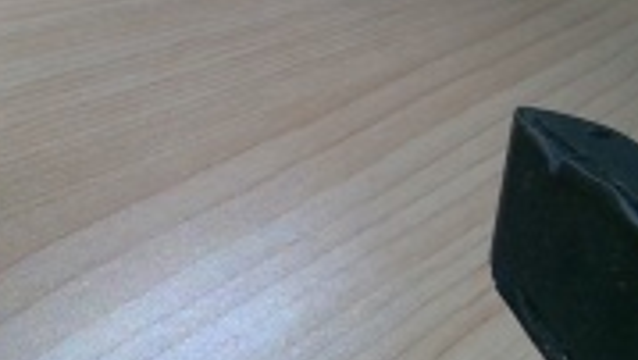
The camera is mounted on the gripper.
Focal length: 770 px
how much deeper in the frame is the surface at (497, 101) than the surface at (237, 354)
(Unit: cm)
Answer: 9.0
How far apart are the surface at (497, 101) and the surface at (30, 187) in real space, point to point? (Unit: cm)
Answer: 15.4
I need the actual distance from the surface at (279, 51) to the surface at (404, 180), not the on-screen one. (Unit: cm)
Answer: 5.8
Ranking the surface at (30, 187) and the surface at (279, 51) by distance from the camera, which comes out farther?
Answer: surface at (279, 51)
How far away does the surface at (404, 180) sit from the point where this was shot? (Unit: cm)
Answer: 22.9
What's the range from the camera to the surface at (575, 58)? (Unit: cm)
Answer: 29.6
